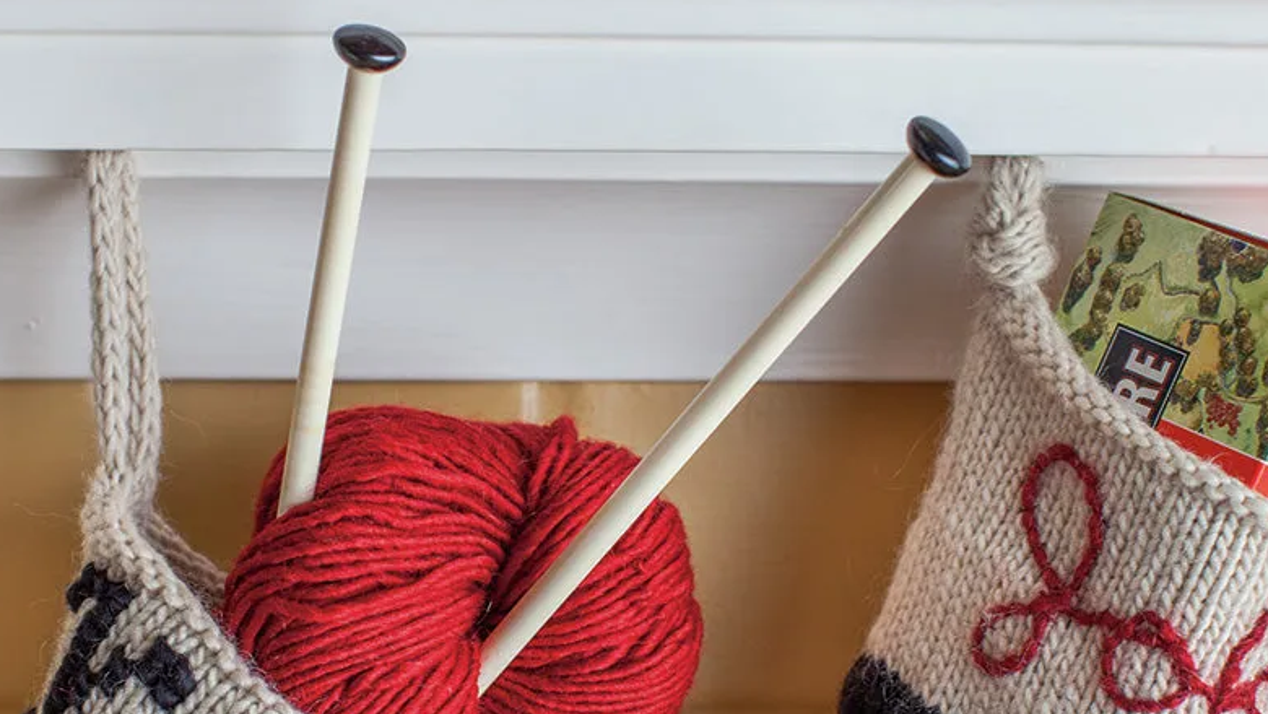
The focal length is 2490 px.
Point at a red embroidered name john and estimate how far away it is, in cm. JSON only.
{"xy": [1168, 646], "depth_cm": 66.6}
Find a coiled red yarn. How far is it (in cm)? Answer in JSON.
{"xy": [439, 597], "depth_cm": 64.7}
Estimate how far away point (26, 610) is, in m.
0.776
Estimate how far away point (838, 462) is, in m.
0.785
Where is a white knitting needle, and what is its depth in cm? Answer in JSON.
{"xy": [729, 389], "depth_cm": 62.7}
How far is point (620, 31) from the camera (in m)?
0.647
